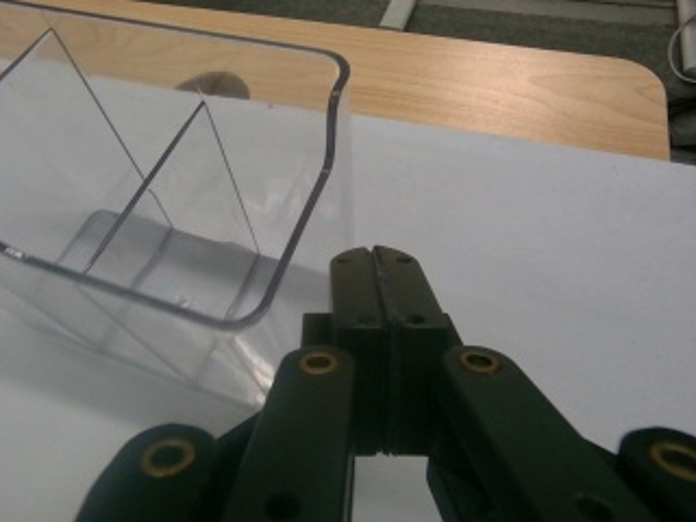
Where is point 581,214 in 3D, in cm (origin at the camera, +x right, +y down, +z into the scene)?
(9.6, -1.9, 19.8)

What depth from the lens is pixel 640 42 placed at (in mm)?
1216

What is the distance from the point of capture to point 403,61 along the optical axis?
285 millimetres

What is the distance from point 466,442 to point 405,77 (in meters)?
0.252

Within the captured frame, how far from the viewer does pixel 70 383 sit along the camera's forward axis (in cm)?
16.9

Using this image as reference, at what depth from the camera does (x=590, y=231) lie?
19.4cm

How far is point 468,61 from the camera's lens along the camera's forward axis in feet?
0.923

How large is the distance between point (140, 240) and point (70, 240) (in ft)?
0.108

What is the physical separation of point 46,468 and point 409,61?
0.882 feet

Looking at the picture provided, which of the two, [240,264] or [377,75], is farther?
[377,75]

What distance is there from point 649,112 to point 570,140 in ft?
0.160

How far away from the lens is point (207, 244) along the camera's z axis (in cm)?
19.8

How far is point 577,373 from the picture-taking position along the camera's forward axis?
16.6 cm

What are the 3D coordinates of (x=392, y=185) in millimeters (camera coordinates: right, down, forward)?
(19, -33, 210)

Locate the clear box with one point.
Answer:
(138, 218)

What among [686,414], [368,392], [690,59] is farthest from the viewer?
[690,59]

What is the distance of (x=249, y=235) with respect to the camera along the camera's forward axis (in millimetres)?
199

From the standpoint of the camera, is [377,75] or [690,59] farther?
[690,59]
